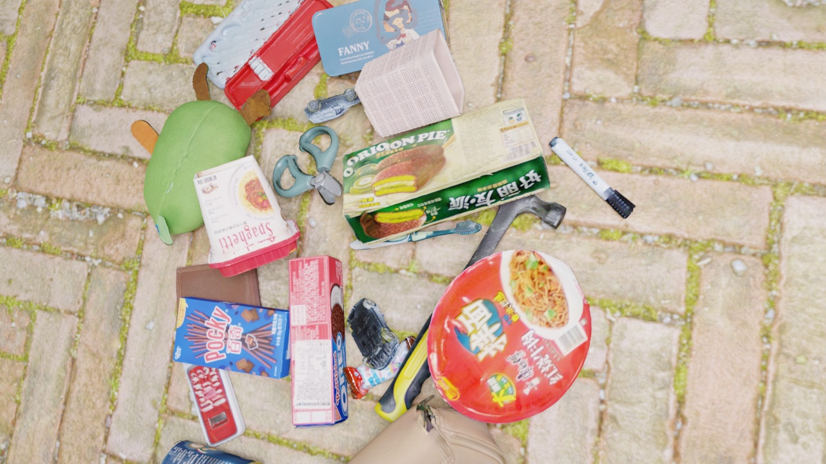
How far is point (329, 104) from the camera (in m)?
0.790
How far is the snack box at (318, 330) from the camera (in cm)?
74.4
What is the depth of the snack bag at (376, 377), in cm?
73.1
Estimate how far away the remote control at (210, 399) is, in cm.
78.8
